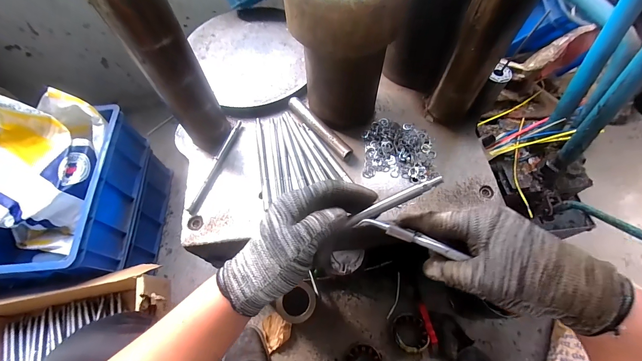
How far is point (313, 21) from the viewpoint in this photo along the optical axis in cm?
30.8

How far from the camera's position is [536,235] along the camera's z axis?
23.4 cm

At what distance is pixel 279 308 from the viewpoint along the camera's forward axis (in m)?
0.631

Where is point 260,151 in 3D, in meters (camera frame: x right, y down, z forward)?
(-0.096, -0.046, 0.452)

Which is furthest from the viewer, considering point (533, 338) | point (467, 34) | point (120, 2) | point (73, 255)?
point (533, 338)

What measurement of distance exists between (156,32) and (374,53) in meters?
0.240

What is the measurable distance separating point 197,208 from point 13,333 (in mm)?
595

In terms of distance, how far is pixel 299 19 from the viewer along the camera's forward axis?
31.9cm

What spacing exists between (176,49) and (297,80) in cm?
21.2

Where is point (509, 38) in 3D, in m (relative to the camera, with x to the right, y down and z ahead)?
(0.227, -0.171, 0.346)

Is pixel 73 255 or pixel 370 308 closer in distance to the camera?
pixel 73 255

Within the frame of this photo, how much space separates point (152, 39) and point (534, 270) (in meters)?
0.407

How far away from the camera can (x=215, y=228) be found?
402 mm

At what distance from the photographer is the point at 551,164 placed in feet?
1.615

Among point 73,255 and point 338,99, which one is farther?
point 73,255

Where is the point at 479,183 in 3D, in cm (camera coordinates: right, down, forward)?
(23.3, 0.4, 42.1)

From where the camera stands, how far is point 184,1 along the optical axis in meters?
0.807

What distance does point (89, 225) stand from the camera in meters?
0.595

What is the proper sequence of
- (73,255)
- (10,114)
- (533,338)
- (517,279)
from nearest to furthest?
(517,279)
(73,255)
(10,114)
(533,338)

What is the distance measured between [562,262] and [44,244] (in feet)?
2.994

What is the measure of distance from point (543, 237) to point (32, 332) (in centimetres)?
97.4

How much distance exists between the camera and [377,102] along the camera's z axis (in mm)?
495
